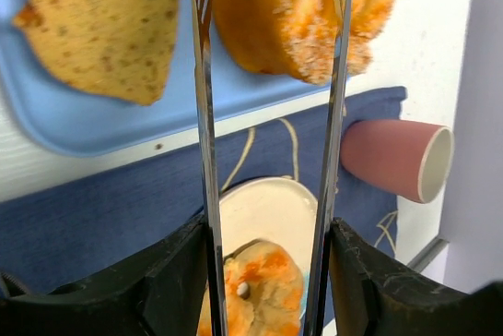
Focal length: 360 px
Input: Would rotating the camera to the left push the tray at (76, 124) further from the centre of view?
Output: no
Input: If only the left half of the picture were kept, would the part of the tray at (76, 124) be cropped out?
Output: no
